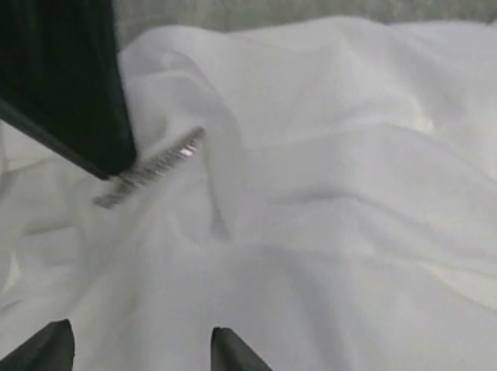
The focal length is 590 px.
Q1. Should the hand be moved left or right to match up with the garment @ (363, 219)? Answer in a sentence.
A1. With the gripper as reference, the garment @ (363, 219) sits to the right.

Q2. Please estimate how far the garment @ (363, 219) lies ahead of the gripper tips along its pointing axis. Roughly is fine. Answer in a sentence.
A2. The approach depth from the fingertips to the garment @ (363, 219) is about 0.11 metres.

